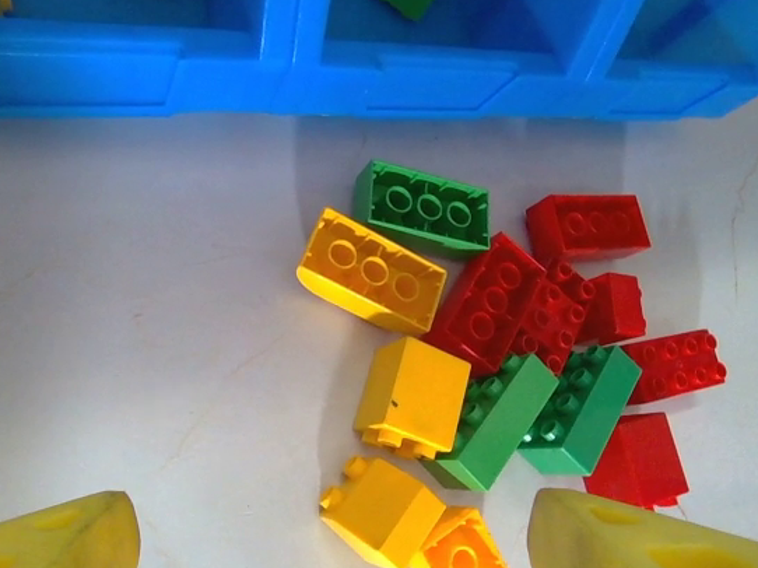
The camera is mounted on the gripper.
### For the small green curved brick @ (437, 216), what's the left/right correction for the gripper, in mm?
right by 50 mm

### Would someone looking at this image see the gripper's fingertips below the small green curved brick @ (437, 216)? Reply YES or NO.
YES

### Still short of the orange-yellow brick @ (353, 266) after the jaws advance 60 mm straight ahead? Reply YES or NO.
YES

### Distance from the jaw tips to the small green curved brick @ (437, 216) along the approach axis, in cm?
about 18.2 cm

